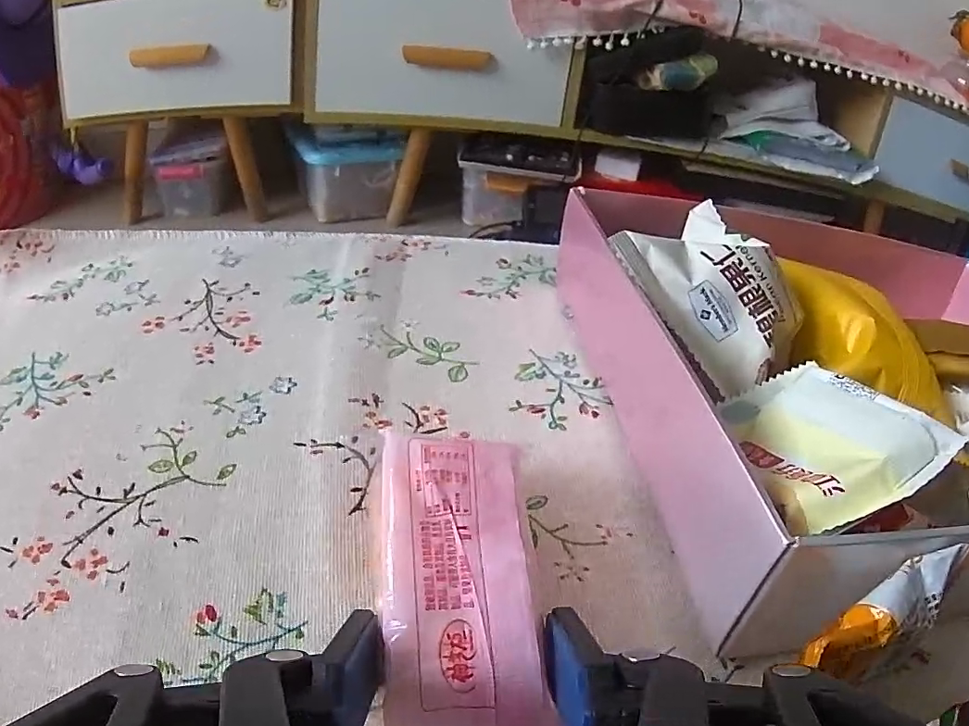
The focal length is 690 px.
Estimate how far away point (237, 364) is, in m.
0.24
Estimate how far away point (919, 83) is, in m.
0.85
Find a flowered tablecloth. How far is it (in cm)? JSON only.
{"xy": [97, 423], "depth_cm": 21.1}
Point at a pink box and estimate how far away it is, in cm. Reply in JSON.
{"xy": [651, 415], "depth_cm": 20.2}
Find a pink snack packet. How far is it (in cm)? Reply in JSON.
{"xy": [459, 550], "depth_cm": 14.9}
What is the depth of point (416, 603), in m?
0.14
